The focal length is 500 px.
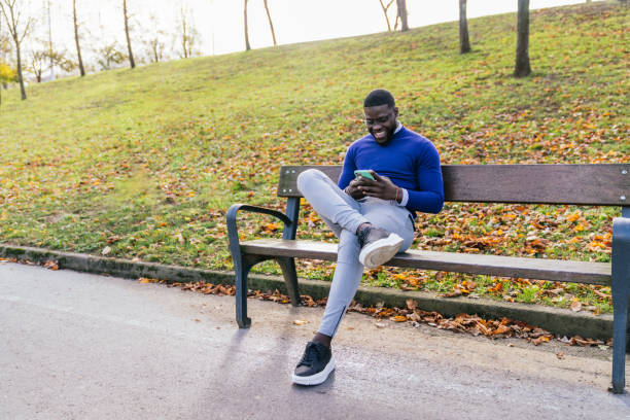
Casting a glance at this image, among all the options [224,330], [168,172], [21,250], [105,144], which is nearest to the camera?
[224,330]

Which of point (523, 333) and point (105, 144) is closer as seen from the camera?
point (523, 333)

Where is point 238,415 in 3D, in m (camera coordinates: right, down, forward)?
(-0.37, 1.00, 2.43)

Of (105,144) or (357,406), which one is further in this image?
(105,144)

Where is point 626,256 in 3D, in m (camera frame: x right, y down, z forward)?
(1.55, 0.23, 2.47)

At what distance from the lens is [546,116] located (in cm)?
866

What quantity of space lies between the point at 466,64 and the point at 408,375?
1299 centimetres

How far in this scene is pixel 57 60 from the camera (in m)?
48.9

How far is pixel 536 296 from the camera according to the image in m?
3.60

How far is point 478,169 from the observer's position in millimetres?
3445

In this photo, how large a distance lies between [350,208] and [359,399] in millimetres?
1088

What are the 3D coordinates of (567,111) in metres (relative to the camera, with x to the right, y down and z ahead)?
(4.41, -1.72, 8.69)

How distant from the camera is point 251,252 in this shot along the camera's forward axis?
3.57m

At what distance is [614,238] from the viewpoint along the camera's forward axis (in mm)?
2498

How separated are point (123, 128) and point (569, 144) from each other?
1193cm

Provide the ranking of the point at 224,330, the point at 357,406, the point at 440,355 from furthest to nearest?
1. the point at 224,330
2. the point at 440,355
3. the point at 357,406

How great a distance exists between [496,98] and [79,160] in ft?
30.2

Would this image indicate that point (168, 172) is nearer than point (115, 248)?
No

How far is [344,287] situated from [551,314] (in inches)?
58.5

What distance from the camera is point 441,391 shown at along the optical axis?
2.61 m

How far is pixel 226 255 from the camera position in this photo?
5066 mm

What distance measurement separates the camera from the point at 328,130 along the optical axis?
34.1 feet

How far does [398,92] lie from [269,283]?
9.31 metres
